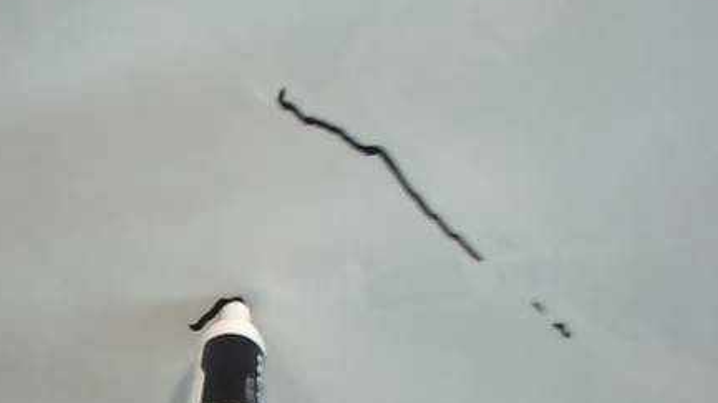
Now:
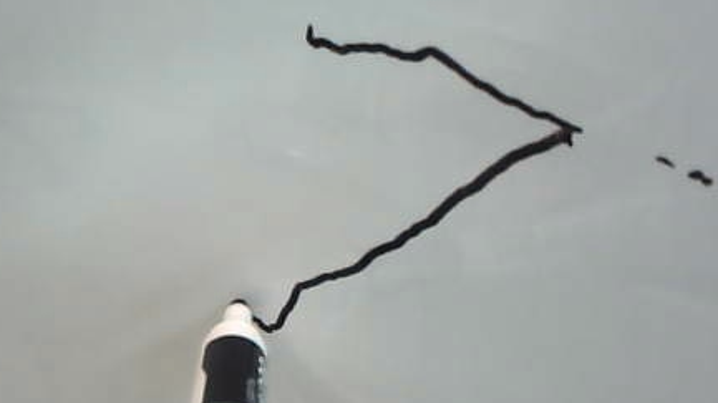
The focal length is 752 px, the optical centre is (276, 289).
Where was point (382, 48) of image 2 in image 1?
[339, 132]
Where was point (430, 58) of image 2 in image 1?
[377, 156]
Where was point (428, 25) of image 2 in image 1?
[382, 123]
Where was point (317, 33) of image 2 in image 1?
[288, 97]
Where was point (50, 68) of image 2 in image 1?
[37, 30]
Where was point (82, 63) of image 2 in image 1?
[68, 38]
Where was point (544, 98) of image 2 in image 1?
[461, 223]
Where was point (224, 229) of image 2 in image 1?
[168, 231]
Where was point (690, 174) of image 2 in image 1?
[554, 324]
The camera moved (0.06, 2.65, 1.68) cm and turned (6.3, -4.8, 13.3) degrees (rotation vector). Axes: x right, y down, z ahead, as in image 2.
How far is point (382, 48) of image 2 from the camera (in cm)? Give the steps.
In image 1: (339, 132)
Lens distortion: small
Corrected for the turn = (339, 132) rotated by (-6.3, 4.8, -13.3) degrees = (373, 198)
Disparity in y = 198 - 48 = 150 px
Pixels from centre = 198 - 289 = -91 px
Depth = (focal length · move down - pixels from centre · move ahead) / disparity = (752 · 2.65 - (-91) · 1.68) / 150 = (1992.8 - (-152.88)) / 150 = 2145.68 / 150 = 14.3 cm
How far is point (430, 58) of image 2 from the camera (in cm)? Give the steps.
In image 1: (377, 156)
Lens distortion: small
Corrected for the turn = (377, 156) rotated by (-6.3, 4.8, -13.3) degrees = (416, 211)
Disparity in y = 211 - 58 = 153 px
Pixels from centre = 211 - 289 = -78 px
Depth = (focal length · move down - pixels from centre · move ahead) / disparity = (752 · 2.65 - (-78) · 1.68) / 153 = (1992.8 - (-131.04)) / 153 = 2123.84 / 153 = 13.9 cm
